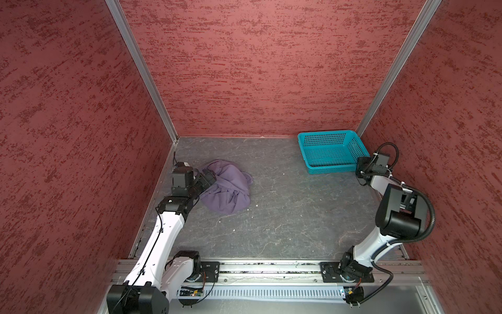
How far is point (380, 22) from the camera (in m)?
0.774
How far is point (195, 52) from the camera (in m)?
0.854
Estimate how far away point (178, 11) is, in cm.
73.6
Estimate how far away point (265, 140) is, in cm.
122.8
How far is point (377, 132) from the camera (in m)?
1.078
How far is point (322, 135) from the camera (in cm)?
113.0
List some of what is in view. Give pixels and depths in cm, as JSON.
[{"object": "white slotted cable duct", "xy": [336, 293], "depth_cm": 71.5}]
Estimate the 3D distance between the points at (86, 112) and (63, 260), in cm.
45.1
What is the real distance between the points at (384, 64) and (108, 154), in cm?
127.1
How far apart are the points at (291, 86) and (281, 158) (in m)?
0.409
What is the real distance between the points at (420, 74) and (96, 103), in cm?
125.9
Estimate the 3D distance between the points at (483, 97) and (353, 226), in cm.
63.7
